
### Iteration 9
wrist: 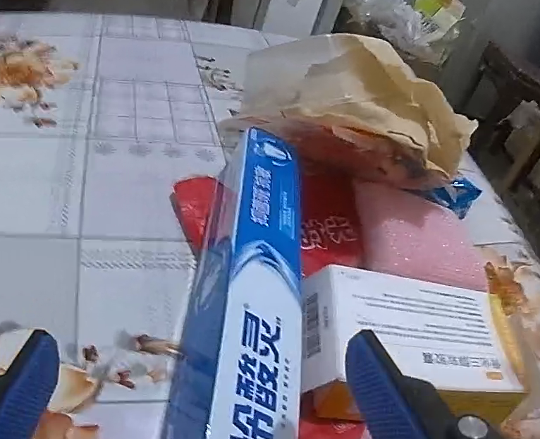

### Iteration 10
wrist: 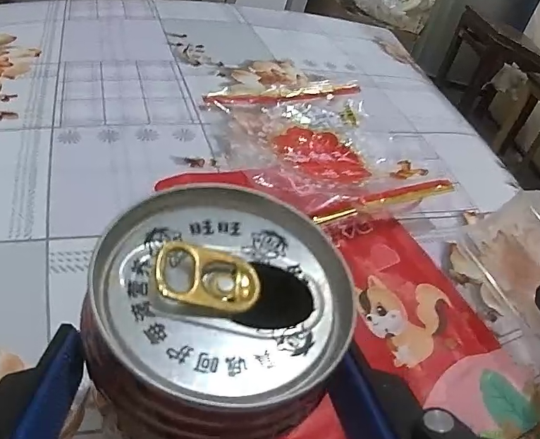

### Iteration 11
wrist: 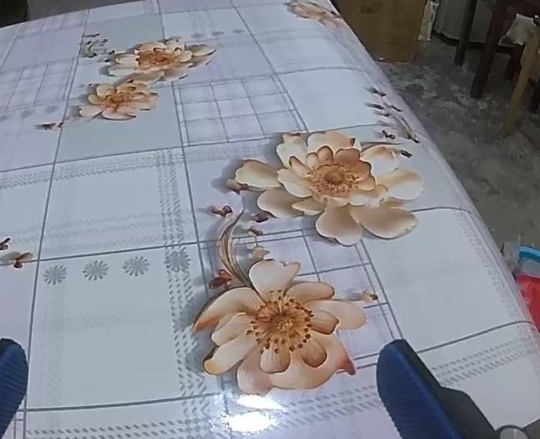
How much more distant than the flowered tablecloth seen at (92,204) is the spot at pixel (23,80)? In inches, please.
4.7 inches
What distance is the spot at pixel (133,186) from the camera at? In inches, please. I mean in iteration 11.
11.3 inches
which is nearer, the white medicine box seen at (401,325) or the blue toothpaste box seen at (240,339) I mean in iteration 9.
The blue toothpaste box
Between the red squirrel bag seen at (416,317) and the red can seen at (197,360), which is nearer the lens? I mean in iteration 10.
The red can
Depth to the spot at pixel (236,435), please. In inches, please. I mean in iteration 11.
7.2 inches
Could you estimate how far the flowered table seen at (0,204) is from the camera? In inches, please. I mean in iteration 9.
8.7 inches
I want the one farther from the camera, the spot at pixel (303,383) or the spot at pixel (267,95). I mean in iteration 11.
The spot at pixel (267,95)
